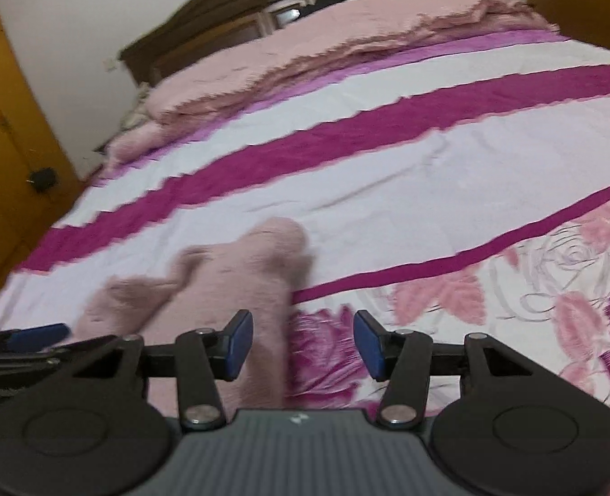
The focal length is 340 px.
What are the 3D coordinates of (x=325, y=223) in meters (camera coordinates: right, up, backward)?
(0.019, 0.023, -0.310)

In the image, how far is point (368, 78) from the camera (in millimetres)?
702

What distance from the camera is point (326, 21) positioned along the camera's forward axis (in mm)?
1128

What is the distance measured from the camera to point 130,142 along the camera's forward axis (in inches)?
39.32

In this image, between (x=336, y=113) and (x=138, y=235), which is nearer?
(x=138, y=235)

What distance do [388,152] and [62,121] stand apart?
2.714 metres

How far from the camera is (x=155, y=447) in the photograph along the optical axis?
0.147 ft

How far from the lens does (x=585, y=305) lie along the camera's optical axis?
0.479 ft

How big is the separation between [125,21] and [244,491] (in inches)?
96.17

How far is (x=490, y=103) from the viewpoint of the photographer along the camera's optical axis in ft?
1.314

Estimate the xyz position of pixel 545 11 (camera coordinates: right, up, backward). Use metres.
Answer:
(1.436, 1.379, -1.209)

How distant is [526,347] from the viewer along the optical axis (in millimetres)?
150

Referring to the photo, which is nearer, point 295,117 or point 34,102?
point 295,117

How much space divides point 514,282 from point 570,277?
42mm

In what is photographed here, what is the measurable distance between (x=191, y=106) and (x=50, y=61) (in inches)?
78.36

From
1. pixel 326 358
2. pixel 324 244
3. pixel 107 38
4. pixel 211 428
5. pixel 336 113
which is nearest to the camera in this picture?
pixel 211 428

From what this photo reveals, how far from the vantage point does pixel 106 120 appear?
78.96 inches
